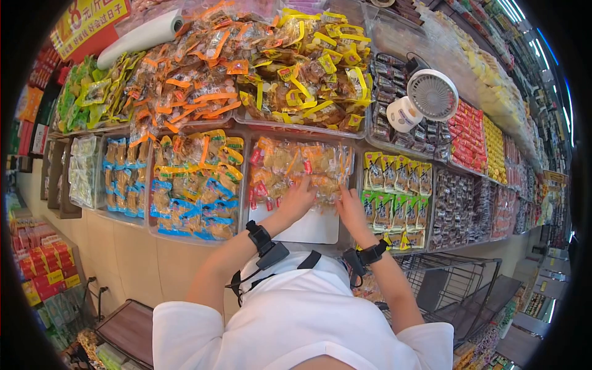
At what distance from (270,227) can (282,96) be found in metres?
0.27

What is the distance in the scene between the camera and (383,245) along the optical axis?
0.38 meters

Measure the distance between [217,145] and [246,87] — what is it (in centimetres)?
16.3

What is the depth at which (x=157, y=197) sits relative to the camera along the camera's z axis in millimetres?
436

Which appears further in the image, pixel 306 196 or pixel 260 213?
pixel 260 213

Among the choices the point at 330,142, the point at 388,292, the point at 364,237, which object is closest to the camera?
the point at 388,292

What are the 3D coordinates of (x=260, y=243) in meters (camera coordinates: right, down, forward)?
(-0.069, 0.109, 0.366)

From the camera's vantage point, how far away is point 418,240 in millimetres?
526

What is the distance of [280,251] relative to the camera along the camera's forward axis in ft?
1.24

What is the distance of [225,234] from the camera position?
0.45 meters

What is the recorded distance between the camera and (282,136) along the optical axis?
1.544ft

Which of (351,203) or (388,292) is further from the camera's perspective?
(351,203)

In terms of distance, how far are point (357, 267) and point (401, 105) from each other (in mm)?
375

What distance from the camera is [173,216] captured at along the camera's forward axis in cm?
44.6

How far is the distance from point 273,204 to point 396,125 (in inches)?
15.04

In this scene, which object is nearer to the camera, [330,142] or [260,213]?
[330,142]

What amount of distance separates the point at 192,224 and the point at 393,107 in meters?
0.57

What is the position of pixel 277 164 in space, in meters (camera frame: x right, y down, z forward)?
(-0.041, -0.063, 0.468)

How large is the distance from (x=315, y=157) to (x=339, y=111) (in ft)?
0.46

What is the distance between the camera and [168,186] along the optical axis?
0.44 metres

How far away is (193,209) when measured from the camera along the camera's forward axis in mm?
452

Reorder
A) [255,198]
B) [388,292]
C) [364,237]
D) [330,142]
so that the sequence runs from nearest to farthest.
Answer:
[388,292], [364,237], [330,142], [255,198]

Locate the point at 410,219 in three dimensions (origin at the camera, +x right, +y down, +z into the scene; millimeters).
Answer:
(363, 95, 509)
